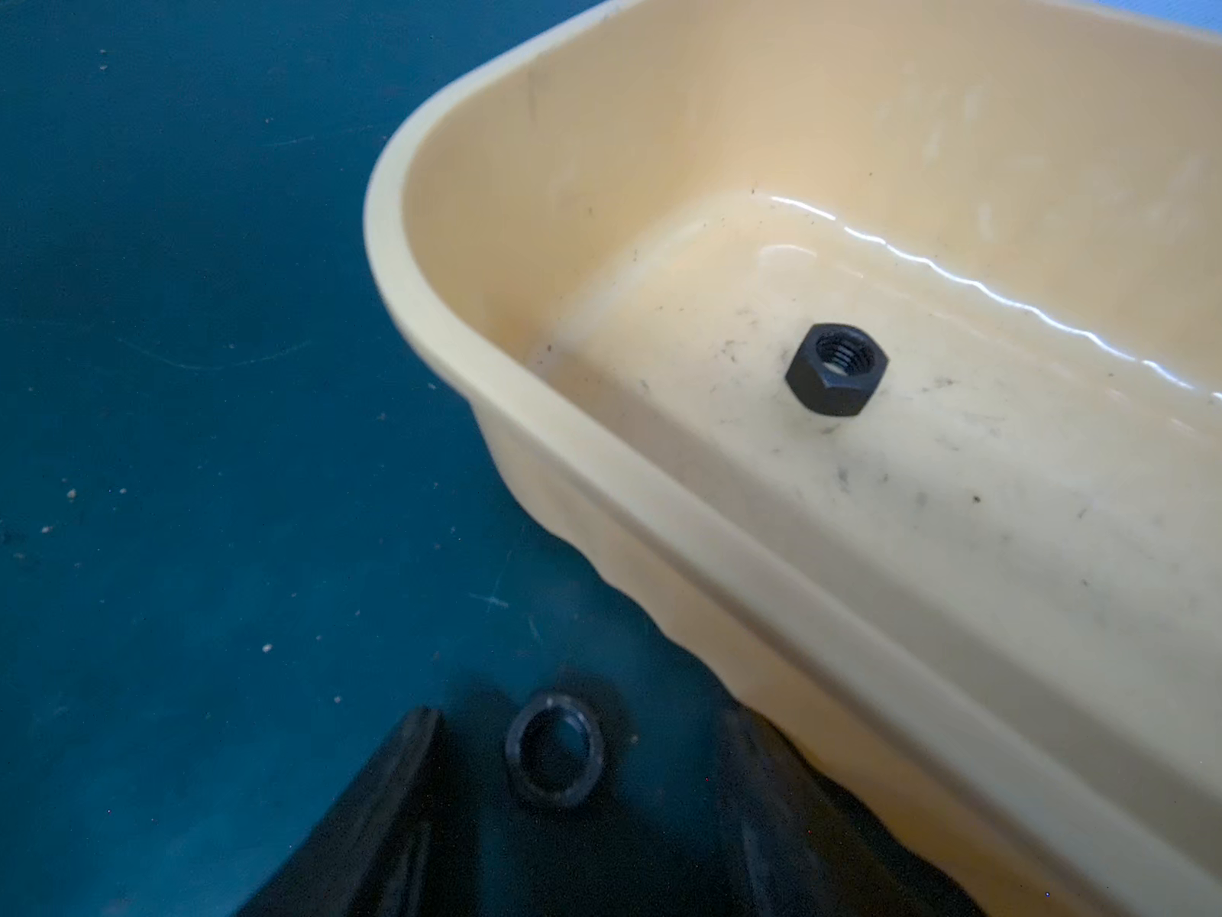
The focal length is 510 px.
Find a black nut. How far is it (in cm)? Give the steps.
Location: (838, 367)
Opposite edges: (816, 412), (856, 328)
Span in pixels = sqrt((856 - 816)^2 + (412 - 328)^2) = 93 px
Actual span ≈ 2.3 cm
Distance = focal length * actual span / span in pixels = 510 * 2.3 / 93 = 12.6 cm
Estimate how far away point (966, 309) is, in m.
0.160
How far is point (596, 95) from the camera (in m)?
0.128
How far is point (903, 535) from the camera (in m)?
0.122
